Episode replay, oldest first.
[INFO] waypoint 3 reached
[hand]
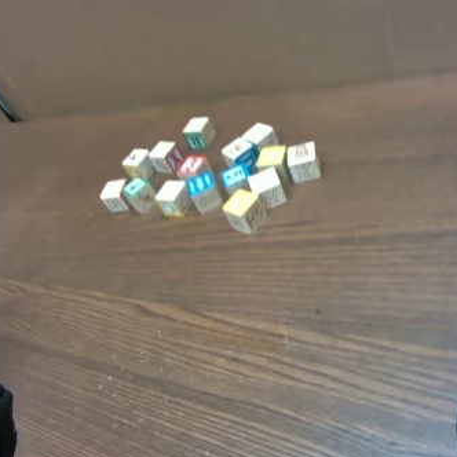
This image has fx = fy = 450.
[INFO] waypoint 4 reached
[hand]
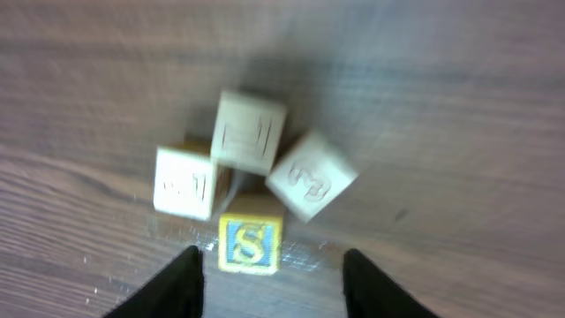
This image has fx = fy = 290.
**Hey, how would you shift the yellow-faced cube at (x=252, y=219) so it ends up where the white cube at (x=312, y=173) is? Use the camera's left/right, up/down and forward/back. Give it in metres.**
Right 0.028 metres / up 0.022 metres / back 0.007 metres.

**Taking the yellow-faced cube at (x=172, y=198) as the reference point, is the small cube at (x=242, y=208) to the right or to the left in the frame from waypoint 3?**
Right.

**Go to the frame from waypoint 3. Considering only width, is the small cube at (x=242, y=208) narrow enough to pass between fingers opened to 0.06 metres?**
Yes.

